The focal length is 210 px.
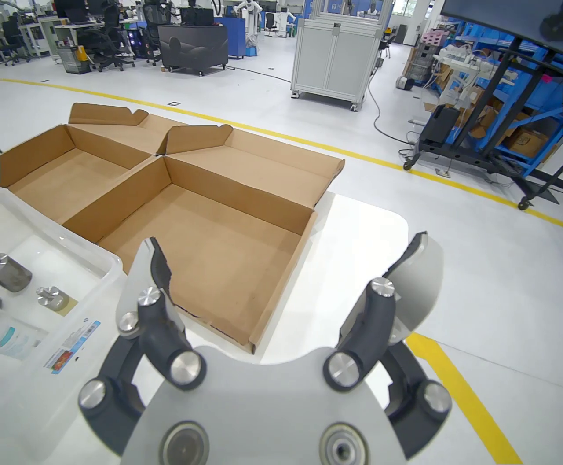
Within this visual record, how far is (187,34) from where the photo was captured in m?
2.90

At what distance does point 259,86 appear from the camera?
121.52 inches

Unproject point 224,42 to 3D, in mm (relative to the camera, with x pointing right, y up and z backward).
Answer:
(-775, 3057, -3392)

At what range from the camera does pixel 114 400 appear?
0.06 meters

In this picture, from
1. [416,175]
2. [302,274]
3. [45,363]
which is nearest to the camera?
[45,363]

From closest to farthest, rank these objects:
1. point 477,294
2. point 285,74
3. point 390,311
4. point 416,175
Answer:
point 390,311 → point 477,294 → point 416,175 → point 285,74

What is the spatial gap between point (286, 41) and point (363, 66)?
5.38 m

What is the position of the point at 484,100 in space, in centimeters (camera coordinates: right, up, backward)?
(168.6, 97.9, -146.8)

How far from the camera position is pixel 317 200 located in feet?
1.22

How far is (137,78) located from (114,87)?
0.48 metres

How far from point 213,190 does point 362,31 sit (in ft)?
9.44

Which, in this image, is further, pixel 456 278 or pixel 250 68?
pixel 250 68

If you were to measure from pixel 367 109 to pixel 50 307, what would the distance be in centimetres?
333.4

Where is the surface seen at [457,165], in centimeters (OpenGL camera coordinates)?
(183.0, 58.5, -192.5)

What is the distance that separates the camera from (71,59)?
3132 millimetres

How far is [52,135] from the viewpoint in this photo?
0.48 metres

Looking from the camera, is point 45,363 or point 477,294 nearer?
point 45,363

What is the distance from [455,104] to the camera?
5.620 feet

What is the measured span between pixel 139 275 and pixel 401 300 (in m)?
0.11

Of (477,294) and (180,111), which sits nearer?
(477,294)

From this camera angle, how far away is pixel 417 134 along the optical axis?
229.1 centimetres

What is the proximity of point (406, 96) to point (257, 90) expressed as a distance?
2478mm

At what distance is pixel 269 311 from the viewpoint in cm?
22.6
